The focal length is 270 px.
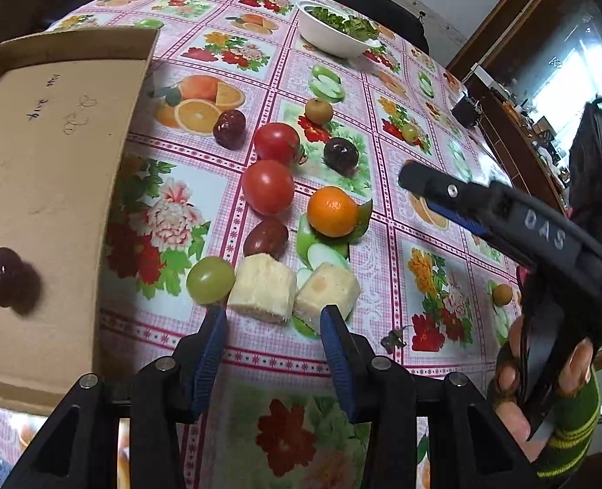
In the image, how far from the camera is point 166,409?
0.184 feet

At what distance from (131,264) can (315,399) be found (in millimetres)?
124

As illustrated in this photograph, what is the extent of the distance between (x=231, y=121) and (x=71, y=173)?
115 mm

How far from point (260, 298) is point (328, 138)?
0.178 meters

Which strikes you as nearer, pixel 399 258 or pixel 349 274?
pixel 349 274

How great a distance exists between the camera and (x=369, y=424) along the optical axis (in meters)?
0.134

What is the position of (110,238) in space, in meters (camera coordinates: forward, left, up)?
(0.120, 0.103, 0.003)

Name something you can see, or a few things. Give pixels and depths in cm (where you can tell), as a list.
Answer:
- kiwi (319, 110): 22.2 cm
- dark plum (3, 273)
- green grape (211, 280): 12.1 cm
- cardboard tray (38, 153)

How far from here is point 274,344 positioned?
0.449 feet

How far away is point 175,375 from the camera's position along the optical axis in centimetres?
6.9

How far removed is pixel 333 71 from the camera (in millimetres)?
309

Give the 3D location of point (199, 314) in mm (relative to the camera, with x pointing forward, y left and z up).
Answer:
(127, 51, -36)

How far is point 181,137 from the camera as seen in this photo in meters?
0.169

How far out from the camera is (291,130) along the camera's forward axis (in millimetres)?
176

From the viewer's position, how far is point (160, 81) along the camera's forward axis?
0.185 metres

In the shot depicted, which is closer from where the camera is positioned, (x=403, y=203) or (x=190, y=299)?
(x=190, y=299)

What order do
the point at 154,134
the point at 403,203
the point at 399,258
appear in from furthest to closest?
the point at 403,203, the point at 399,258, the point at 154,134

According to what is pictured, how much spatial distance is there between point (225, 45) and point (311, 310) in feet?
1.009
